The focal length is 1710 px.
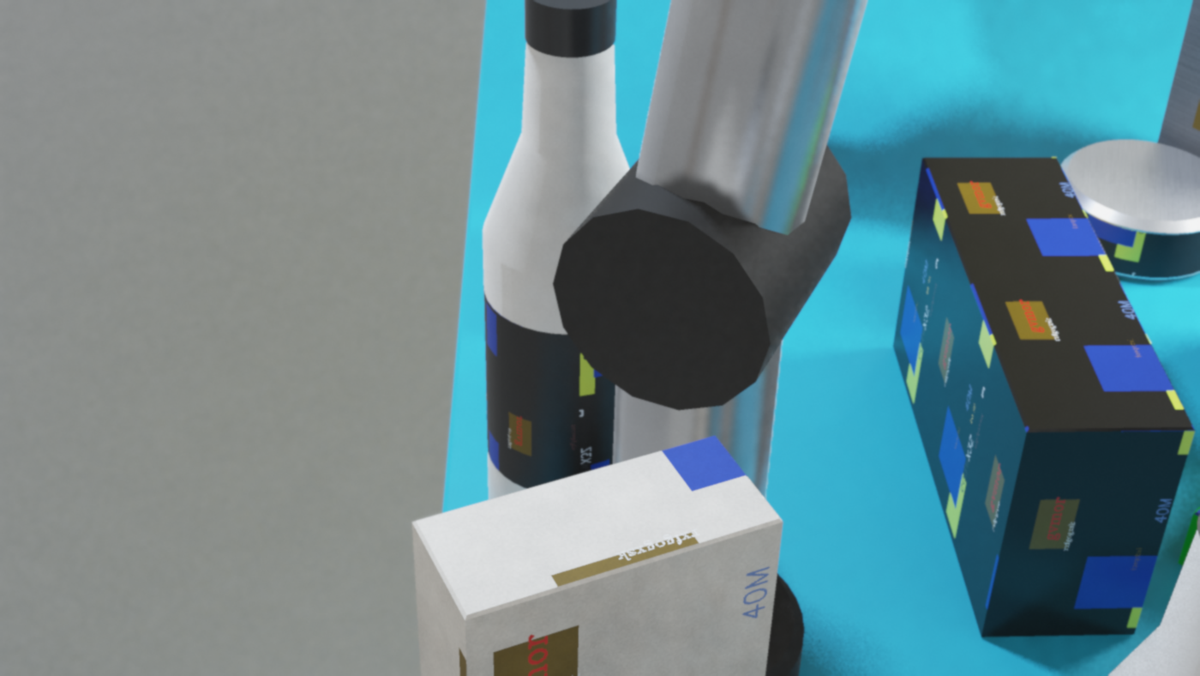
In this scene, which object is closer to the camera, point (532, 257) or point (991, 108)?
point (532, 257)

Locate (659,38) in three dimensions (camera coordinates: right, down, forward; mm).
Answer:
(36, -181, 1032)

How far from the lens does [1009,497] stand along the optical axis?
60.2 cm

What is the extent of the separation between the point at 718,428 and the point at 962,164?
0.838 ft

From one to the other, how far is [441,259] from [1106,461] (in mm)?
1904

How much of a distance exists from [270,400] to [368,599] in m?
0.385

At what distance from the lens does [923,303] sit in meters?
0.726

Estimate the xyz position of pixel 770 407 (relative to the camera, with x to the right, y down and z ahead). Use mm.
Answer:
(53, 22, 529)

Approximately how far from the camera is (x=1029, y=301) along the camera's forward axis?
2.105ft

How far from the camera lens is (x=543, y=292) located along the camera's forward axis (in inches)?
23.07

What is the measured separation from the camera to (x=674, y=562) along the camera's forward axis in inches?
16.81

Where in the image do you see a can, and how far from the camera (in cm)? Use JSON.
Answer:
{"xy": [1141, 206], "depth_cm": 82.3}

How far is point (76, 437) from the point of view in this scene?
2112 mm

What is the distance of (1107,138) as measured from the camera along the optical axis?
37.25 inches

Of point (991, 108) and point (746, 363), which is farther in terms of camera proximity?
point (991, 108)

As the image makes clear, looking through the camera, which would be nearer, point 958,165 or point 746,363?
point 746,363

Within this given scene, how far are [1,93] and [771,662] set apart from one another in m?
2.508

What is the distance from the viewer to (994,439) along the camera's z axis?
0.620m
